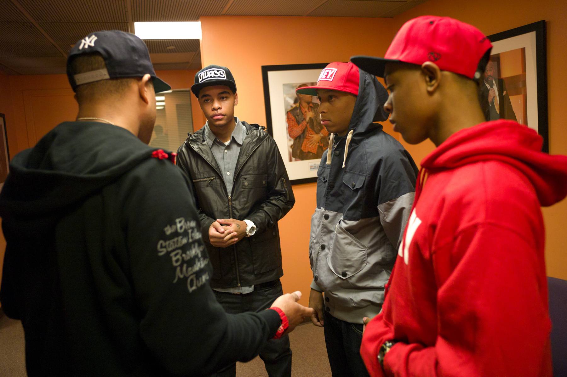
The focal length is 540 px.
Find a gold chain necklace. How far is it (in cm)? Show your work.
Pixel: (94, 119)
Opposite edges: (77, 118), (116, 124)
Size in pixels = √((116 - 77)² + (124 - 118)²) = 39 px
Real size ≈ 8.7 cm
Depth = focal length × real size / size in pixels = 540 × 8.7 / 39 = 120.5 cm
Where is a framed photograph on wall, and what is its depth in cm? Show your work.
Pixel: (518, 78)
Opposite edges: (517, 28), (544, 151)
Size in pixels = √((544 - 517)² + (151 - 28)²) = 126 px
Real size ≈ 64.0 cm
Depth = focal length × real size / size in pixels = 540 × 64.0 / 126 = 274.3 cm
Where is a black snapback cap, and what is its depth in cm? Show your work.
Pixel: (116, 58)
Opposite edges: (69, 53), (170, 87)
Size in pixels = √((170 - 69)² + (87 - 53)²) = 107 px
Real size ≈ 23.8 cm
Depth = focal length × real size / size in pixels = 540 × 23.8 / 107 = 120.1 cm
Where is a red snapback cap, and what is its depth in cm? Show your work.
Pixel: (433, 46)
Opposite edges: (350, 58), (490, 42)
Size in pixels = √((490 - 350)² + (58 - 42)²) = 141 px
Real size ≈ 29.5 cm
Depth = focal length × real size / size in pixels = 540 × 29.5 / 141 = 113.0 cm
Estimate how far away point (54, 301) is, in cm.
110.9
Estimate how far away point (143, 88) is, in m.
1.245
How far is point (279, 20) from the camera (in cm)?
339.6
